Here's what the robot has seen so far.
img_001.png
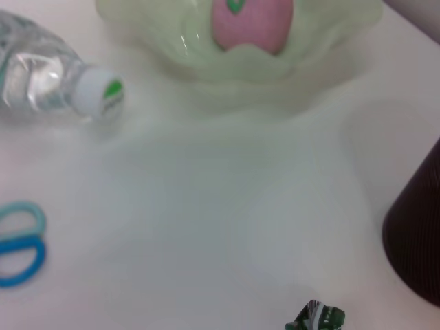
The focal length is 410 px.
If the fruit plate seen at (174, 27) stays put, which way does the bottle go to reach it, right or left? right
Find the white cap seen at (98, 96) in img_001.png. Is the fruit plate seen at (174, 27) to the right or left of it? right
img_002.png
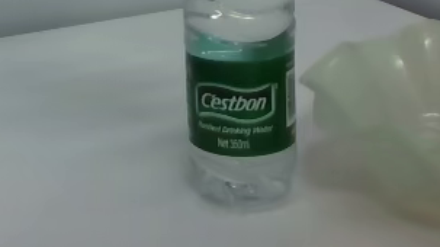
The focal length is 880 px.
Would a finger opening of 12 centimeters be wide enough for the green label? yes
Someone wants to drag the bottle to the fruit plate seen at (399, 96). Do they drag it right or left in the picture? right
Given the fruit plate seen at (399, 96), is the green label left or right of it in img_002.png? left
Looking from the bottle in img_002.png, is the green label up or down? down
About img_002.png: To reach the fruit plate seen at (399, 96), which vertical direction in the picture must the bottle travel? down
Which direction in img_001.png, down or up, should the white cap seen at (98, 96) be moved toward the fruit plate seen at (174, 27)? up
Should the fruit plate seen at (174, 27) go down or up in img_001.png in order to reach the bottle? down
